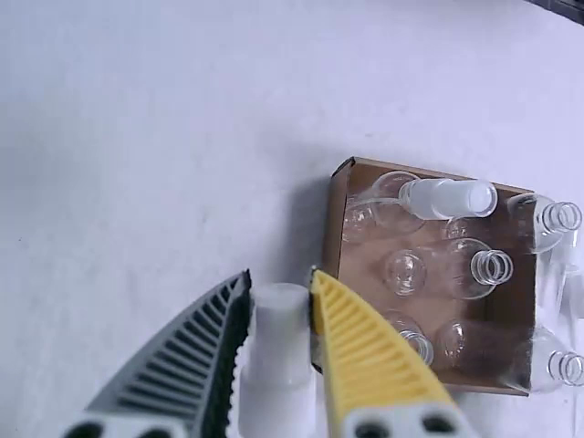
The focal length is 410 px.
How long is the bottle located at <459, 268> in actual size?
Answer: 4.0 in
